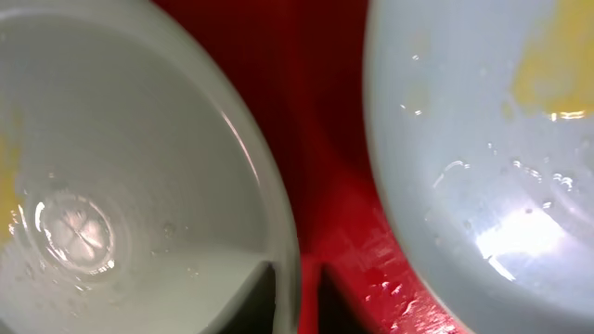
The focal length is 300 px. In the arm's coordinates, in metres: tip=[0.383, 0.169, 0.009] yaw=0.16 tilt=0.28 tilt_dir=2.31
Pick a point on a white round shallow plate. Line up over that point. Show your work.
White round shallow plate: at (484, 166)
Spot straight below the gripper: (299, 257)
Error right in the picture ≈ 0.054 m
Error up in the picture ≈ 0.037 m
Picture right, in the arm's axes = (cos(yaw), sin(yaw)) = (cos(0.16), sin(0.16)) = (0.987, 0.159)
Picture up, in the arm's axes = (-sin(yaw), cos(yaw)) = (-0.159, 0.987)
Move = error right × picture right + error up × picture up = 0.054 × (0.987, 0.159) + 0.037 × (-0.159, 0.987) = (0.047, 0.045) m
Goal = tip + move = (0.383, 0.169) + (0.047, 0.045) = (0.430, 0.214) m
Length of the move = √(0.047² + 0.045²) = 0.065 m
Lined up before moving (within 0.02 m)? 0.065 ≥ 0.02, so no
